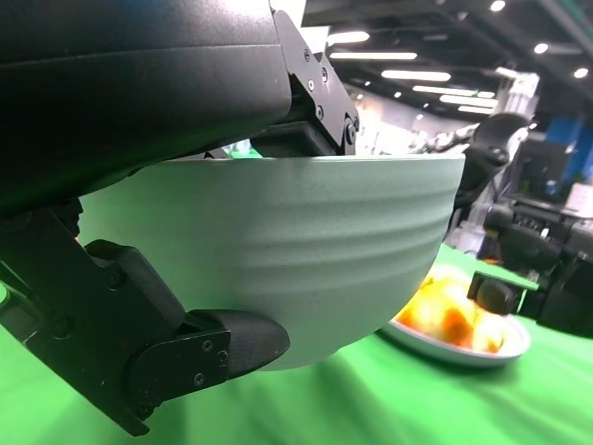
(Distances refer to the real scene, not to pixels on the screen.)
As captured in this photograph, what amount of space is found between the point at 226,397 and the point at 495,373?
28.0 cm

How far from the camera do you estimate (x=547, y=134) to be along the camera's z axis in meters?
5.348

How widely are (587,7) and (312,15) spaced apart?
9.896 ft

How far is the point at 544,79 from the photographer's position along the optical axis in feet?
16.926

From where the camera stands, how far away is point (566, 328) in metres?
0.299

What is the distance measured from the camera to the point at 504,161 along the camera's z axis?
2.034m

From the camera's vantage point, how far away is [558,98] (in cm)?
520.7

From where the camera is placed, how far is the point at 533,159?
3335mm

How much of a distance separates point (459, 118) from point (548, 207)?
107.26 inches

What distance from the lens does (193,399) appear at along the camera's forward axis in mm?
266

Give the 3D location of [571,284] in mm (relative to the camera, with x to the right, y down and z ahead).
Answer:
(213, 48, 297)

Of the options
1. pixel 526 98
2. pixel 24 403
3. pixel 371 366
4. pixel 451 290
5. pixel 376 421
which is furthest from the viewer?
pixel 526 98

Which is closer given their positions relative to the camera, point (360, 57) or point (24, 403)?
point (24, 403)

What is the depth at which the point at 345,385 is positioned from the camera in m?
0.322

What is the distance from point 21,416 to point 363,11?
529.9 cm

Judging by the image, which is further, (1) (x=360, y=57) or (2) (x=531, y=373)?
(1) (x=360, y=57)

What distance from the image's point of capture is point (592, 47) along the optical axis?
4472 mm

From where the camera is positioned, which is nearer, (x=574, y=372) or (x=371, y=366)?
(x=371, y=366)

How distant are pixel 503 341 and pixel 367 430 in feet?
0.785

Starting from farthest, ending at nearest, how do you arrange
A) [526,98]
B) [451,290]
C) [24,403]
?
[526,98] → [451,290] → [24,403]

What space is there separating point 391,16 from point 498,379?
5.226 metres

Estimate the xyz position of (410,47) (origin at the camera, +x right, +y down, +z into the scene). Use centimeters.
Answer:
(158.4, -242.1, 541.1)

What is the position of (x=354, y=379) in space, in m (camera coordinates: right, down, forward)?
(0.050, 0.134, 0.333)
